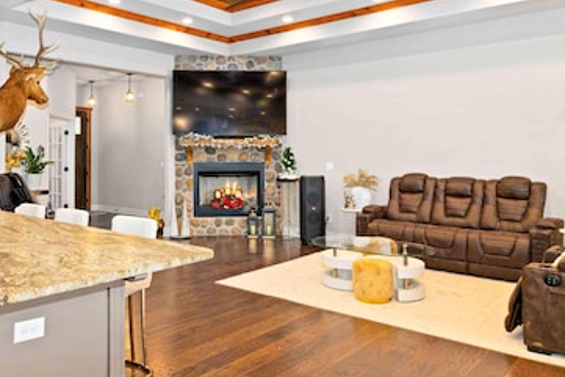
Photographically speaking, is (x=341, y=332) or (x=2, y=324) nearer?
(x=2, y=324)

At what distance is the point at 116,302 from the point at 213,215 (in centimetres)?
616

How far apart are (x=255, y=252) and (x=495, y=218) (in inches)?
113

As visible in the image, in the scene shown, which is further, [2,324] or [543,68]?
[543,68]

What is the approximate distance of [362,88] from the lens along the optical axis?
7.52 meters

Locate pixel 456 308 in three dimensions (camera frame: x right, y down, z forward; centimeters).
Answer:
(143, 101, 454)

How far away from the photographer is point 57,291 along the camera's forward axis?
1520 millimetres

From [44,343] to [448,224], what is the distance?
211 inches

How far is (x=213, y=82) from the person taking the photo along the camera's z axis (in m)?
7.81

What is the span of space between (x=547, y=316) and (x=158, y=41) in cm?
544

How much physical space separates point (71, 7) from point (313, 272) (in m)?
4.14

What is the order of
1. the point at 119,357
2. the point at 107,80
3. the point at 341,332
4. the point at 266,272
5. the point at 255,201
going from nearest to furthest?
the point at 119,357, the point at 341,332, the point at 266,272, the point at 255,201, the point at 107,80

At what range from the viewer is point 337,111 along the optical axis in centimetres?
776

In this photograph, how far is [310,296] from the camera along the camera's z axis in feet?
15.4

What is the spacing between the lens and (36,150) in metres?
7.86

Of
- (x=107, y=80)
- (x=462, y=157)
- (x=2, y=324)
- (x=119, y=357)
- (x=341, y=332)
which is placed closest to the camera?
(x=2, y=324)

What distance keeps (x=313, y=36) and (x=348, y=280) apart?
11.8 ft

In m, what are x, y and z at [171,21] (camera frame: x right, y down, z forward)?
(-1.52, -2.29, 6.51)

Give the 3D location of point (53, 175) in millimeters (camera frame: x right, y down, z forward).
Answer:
(-4513, -244, 9184)

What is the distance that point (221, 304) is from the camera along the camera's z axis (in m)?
4.35

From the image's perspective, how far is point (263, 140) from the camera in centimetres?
805

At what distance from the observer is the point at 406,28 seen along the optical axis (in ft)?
21.8

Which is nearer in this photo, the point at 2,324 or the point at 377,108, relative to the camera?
the point at 2,324
